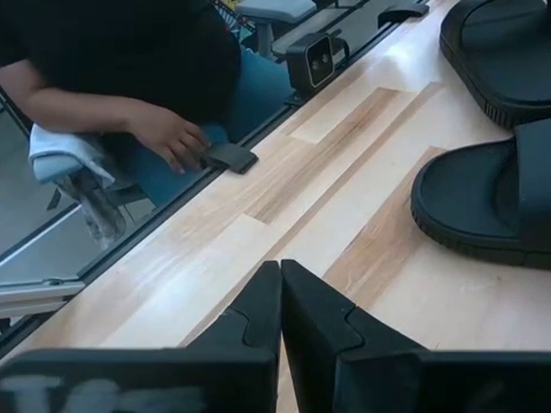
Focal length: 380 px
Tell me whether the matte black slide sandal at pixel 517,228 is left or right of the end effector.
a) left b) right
b)
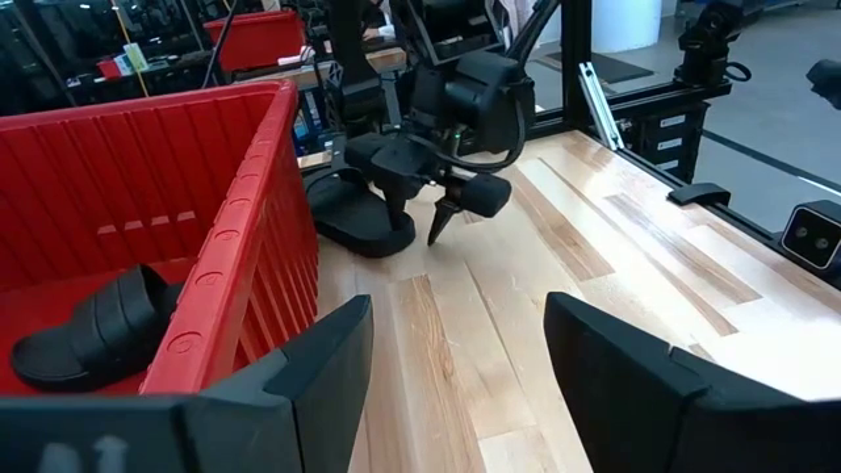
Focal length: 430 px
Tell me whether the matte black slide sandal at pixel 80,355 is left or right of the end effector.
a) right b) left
b)
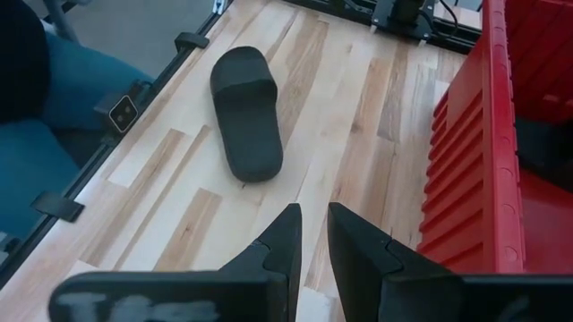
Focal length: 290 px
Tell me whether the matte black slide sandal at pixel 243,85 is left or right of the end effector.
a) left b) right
a)
